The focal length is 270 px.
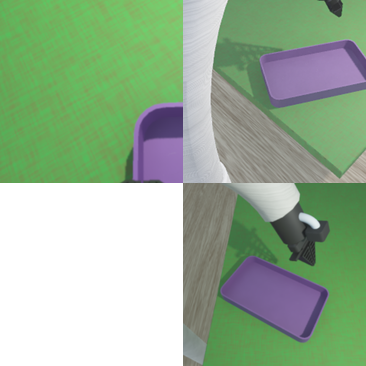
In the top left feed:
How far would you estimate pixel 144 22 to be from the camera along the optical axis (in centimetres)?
26.7

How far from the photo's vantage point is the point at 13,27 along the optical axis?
12.47 inches

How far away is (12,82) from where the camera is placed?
0.949 ft

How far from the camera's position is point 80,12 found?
29.7cm

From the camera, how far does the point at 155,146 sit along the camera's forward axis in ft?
0.708

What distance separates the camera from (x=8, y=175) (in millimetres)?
253

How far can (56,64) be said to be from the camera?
0.280 meters

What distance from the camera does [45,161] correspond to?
0.246 metres
